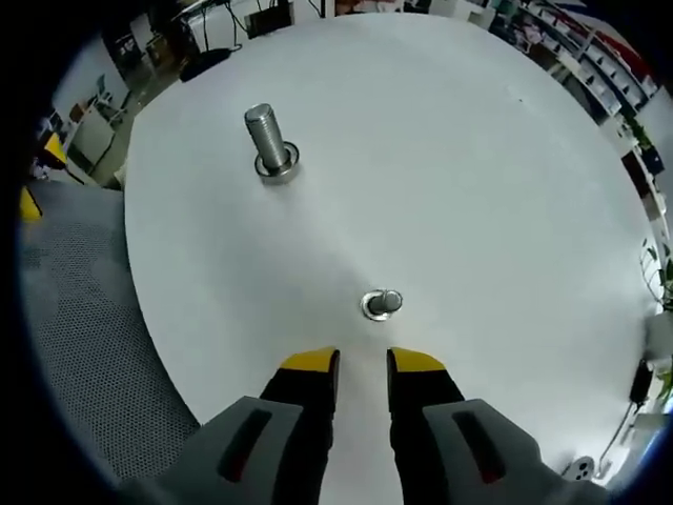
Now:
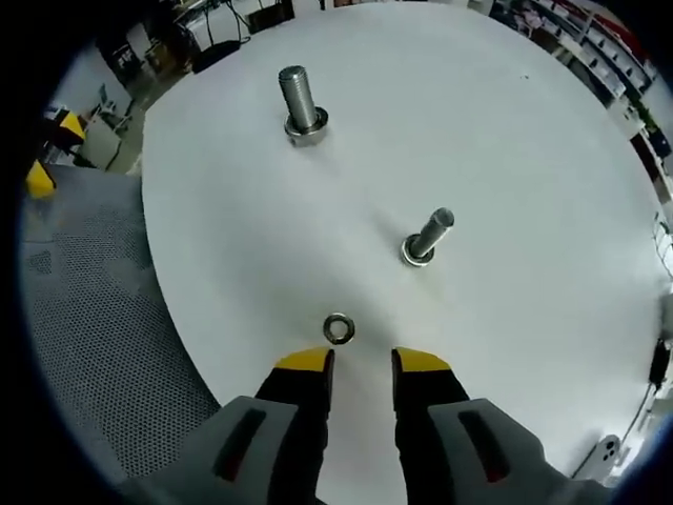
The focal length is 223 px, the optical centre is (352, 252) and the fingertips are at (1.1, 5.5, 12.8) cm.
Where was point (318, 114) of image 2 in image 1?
[289, 151]
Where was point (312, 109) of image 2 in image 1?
[282, 149]
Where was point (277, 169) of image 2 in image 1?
[247, 208]
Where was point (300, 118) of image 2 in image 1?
[269, 158]
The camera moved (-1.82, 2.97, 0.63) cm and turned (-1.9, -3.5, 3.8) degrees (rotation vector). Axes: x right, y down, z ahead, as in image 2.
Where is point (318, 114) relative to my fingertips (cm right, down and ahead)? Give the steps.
In image 1: (289, 151)
Lens distortion: too large to triangulate
Estimated depth ≈ 15.6 cm
Right of the camera ≈ -2.8 cm
Down from the camera ≈ -11.4 cm
Offset = (right, down, depth) − fingertips = (-2.8, -11.4, 15.6) − (1.1, 5.5, 12.8) = (-3.9, -16.9, 2.8) cm
Would the fingertips close on that exact spot? no
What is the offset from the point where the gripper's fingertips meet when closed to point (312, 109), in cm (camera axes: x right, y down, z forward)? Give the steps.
In image 1: (282, 149)
Lens distortion: too large to triangulate
Estimated depth ≈ 14.1 cm
Right of the camera ≈ -3.0 cm
Down from the camera ≈ -10.7 cm
Offset = (right, down, depth) − fingertips = (-3.0, -10.7, 14.1) − (1.1, 5.5, 12.8) = (-4.1, -16.2, 1.3) cm
Would the fingertips close on that exact spot? no
